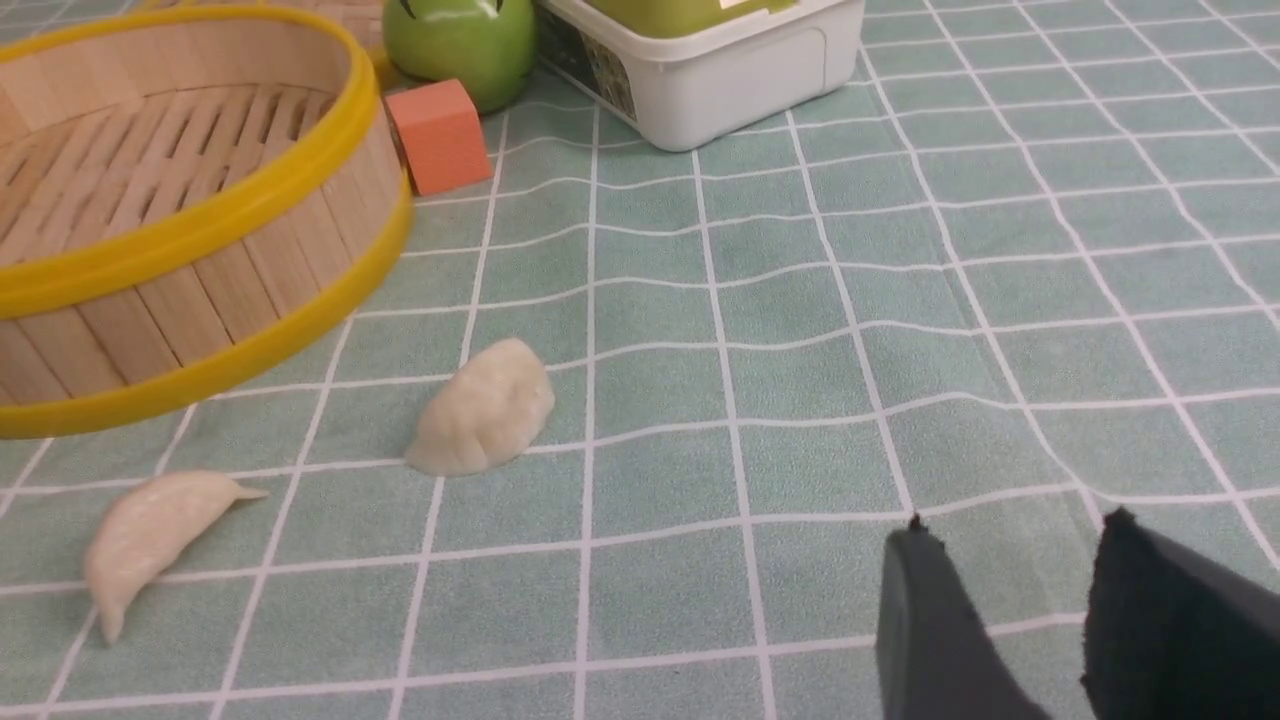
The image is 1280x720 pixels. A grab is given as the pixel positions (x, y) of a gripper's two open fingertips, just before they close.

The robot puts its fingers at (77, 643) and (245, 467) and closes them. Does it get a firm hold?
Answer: Yes

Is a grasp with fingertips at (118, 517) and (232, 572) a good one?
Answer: Yes

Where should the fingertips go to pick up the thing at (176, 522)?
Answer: [[70, 645], [252, 464]]

